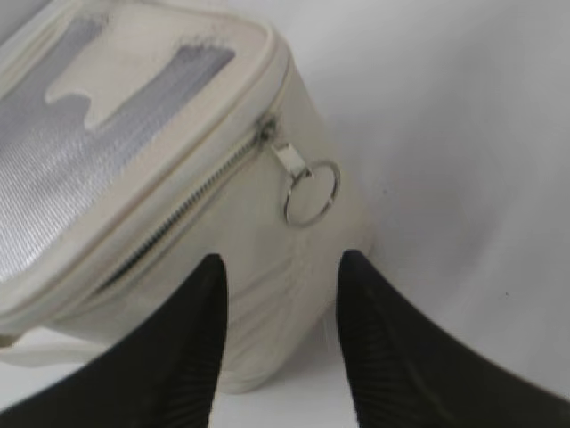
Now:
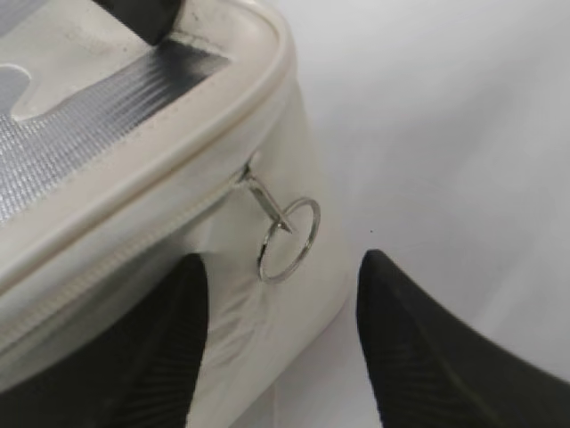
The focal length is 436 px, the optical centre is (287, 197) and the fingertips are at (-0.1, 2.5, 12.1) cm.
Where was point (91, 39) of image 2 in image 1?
[131, 56]
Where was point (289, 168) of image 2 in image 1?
[303, 135]
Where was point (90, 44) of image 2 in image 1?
[131, 59]
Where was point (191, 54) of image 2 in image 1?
[205, 55]
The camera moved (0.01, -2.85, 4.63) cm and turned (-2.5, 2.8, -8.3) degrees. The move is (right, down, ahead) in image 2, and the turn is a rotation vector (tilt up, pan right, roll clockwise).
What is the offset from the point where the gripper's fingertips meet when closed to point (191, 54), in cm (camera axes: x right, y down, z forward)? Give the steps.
Match in image 1: (205, 55)
Lens distortion: small
Without the rotation = (205, 55) rotated by (2.5, -2.8, 8.3) degrees = (205, 20)
Disparity in y = 20 - 54 = -34 px
Pixels from centre = 20 - 197 = -177 px
Depth = (focal length * move down - pixels from centre * move ahead) / disparity = (436 * (-2.85) - (-177) * 4.63) / (-34) = (-1242.6 - (-819.51)) / (-34) = -423.09 / (-34) = 12.4 cm
Right of the camera = (x - centre x) * depth / focal length = (191 - 287) * 12.4 / 436 = -2.7 cm
Down from the camera = (y - centre y) * depth / focal length = (54 - 197) * 12.4 / 436 = -4.1 cm
Offset = (right, down, depth) - fingertips = (-2.7, -4.1, 12.4) - (-0.1, 2.5, 12.1) = (-2.6, -6.6, 0.3) cm
Between the fingers? no
